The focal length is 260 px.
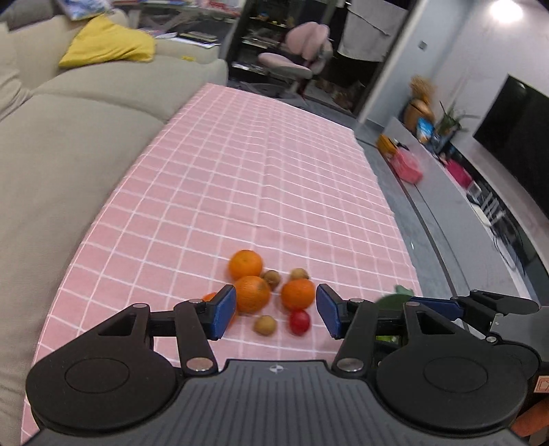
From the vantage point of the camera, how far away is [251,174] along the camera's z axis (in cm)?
49.4

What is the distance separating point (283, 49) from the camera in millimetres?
2022

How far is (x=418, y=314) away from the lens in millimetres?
83

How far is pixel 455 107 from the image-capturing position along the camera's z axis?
1.736 metres

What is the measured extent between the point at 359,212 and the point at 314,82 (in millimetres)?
3595

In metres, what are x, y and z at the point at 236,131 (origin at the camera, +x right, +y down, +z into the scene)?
(-0.098, -0.245, 0.606)

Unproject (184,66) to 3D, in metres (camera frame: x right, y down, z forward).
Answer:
(-0.394, -0.705, 0.902)

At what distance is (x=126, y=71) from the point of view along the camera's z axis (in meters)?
0.679

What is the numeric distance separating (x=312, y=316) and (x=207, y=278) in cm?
14.5

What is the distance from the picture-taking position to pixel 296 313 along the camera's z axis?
29.5cm

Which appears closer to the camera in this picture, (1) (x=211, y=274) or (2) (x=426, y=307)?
(2) (x=426, y=307)

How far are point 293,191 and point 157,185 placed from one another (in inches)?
10.12

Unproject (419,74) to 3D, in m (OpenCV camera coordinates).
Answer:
(1.586, -1.707, 2.118)

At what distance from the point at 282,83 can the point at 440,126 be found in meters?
1.551

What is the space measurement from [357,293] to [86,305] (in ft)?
1.228

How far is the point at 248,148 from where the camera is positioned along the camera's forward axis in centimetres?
56.3

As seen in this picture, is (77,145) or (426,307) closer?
(426,307)

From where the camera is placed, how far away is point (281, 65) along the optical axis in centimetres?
172.1

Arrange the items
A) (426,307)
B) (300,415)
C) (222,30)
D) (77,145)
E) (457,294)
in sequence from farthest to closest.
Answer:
(222,30)
(457,294)
(77,145)
(426,307)
(300,415)

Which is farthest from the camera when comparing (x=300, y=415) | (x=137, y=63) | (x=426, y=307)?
(x=137, y=63)

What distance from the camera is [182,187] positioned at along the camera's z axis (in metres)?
0.405

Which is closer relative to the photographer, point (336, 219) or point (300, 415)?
point (300, 415)

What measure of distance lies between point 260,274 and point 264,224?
4.56 inches
